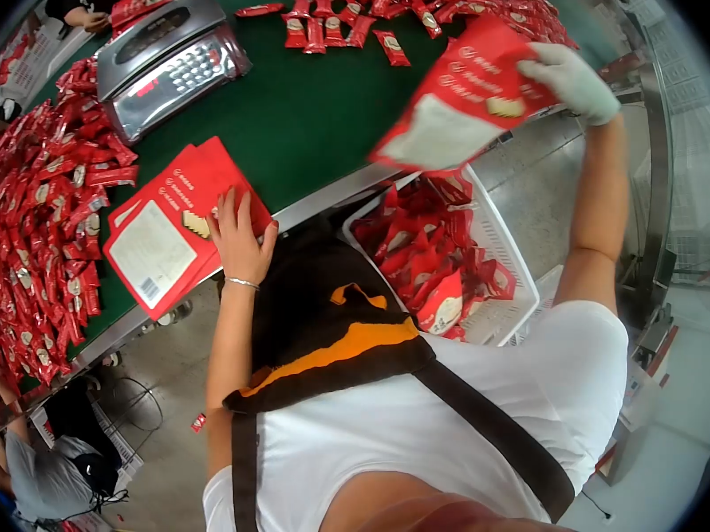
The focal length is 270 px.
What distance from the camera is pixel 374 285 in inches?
21.67

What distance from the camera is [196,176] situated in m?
0.429

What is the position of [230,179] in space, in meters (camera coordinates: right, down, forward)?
(-0.226, -0.159, 0.444)

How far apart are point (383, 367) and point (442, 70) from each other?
31.9 cm

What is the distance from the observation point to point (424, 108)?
0.961 ft

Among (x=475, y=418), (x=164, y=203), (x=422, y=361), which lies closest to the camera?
(x=475, y=418)

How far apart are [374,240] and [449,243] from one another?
415 millimetres

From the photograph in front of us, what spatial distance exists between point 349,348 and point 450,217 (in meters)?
0.825

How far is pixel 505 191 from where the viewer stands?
1284 millimetres

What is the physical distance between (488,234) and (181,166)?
976 millimetres

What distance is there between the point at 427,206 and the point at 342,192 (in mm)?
534

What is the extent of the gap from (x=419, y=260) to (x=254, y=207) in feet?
1.601

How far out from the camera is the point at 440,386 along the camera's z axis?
0.196 meters

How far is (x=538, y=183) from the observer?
131.1 cm

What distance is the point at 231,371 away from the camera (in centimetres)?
35.4

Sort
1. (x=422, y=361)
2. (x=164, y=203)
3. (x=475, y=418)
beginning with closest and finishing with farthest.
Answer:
(x=475, y=418) < (x=422, y=361) < (x=164, y=203)

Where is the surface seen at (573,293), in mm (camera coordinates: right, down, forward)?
(236, 29, 223)

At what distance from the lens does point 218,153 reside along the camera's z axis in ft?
1.427

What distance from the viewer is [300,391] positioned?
23.6 centimetres

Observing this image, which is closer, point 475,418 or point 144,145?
point 475,418

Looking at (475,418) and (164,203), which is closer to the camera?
(475,418)

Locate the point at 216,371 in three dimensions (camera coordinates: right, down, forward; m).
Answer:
(-0.208, 0.161, 0.352)
